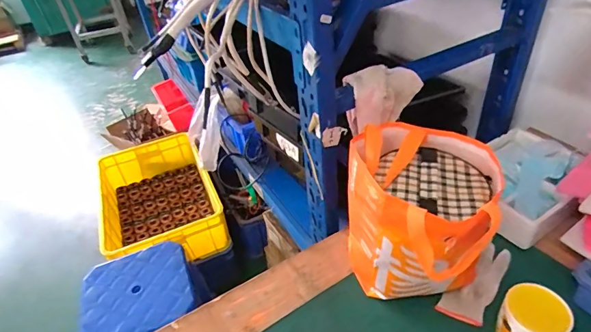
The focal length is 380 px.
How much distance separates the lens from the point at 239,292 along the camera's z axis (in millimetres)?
725

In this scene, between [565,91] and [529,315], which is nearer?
[529,315]

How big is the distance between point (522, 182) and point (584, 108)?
1.168ft

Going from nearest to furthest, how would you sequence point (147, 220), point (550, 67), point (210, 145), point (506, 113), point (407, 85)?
point (407, 85) → point (550, 67) → point (506, 113) → point (210, 145) → point (147, 220)

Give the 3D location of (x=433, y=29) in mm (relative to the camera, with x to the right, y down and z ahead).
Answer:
(508, -503, 1411)

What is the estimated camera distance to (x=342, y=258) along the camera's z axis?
0.760 meters

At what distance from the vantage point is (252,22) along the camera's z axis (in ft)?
2.391

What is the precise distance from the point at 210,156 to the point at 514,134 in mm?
978

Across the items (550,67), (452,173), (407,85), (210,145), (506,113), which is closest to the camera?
(452,173)

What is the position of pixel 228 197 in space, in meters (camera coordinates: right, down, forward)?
(-0.287, 0.133, 1.631)

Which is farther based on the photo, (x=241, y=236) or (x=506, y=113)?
(x=241, y=236)

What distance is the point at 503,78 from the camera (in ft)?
3.317

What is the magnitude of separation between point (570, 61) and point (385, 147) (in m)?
0.611

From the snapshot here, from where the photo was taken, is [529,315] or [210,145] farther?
[210,145]

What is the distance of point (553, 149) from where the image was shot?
0.863 metres

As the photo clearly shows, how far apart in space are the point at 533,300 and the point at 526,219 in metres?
0.202

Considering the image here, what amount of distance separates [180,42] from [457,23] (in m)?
1.095

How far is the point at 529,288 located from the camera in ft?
1.852

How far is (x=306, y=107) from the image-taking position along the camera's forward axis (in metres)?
0.722

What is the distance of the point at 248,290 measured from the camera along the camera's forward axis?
726 millimetres

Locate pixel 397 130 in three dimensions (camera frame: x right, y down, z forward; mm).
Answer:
(182, -63, 683)

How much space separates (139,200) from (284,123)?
919mm

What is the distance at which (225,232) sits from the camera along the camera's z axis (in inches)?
56.30
